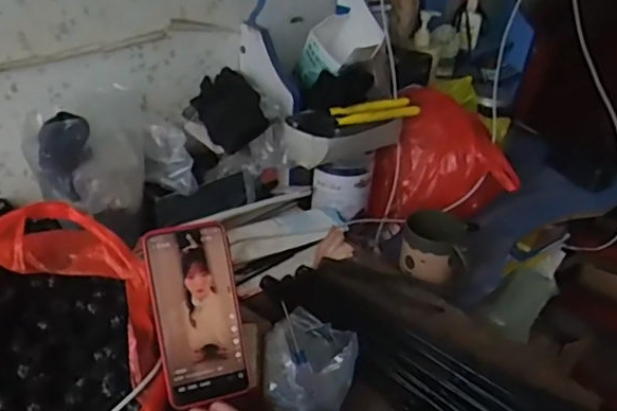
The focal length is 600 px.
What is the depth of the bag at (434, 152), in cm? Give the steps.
Edge pixels: (372, 182), (519, 182)
Physical size ≈ 23.5 cm
Size in the image = 519 - 372 = 147 px
Distance = focal length × physical size / size in the image = 600 × 23.5 / 147 = 95.9 cm
